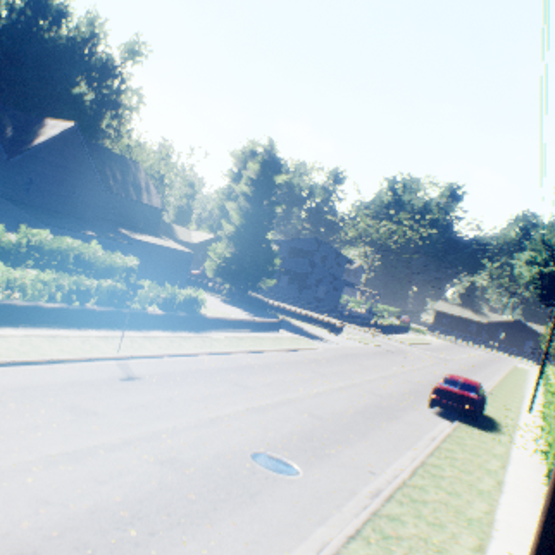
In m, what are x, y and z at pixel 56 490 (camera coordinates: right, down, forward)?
(-3.46, 3.30, 8.22)

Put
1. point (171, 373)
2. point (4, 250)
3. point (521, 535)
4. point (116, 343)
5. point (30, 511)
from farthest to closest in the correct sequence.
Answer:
point (4, 250) > point (116, 343) > point (171, 373) > point (521, 535) > point (30, 511)

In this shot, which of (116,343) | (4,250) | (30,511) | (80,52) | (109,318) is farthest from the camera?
(80,52)

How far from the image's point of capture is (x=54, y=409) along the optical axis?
11.4m

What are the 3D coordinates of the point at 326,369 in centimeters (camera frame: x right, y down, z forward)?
(214, 448, 2844)

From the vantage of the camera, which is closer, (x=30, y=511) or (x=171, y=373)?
(x=30, y=511)

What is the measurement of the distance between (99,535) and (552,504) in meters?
5.48

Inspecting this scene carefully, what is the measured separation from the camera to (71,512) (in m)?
7.79

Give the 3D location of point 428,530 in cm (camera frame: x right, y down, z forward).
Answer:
(275, 484, 1166)

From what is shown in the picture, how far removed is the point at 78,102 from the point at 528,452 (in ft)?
152

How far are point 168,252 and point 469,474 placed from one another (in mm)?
37674

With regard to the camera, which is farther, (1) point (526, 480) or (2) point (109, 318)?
(2) point (109, 318)

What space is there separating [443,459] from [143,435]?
9741 mm

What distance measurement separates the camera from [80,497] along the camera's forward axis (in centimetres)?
829

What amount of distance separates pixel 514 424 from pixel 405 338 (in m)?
41.4

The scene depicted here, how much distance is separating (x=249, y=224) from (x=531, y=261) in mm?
28338

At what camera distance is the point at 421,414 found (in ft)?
79.7

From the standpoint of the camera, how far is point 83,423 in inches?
442

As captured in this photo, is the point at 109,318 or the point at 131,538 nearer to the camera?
the point at 131,538

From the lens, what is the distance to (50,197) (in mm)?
41959

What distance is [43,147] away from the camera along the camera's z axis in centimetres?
4005

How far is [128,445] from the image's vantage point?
10.9 metres

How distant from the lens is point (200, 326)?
94.3 ft
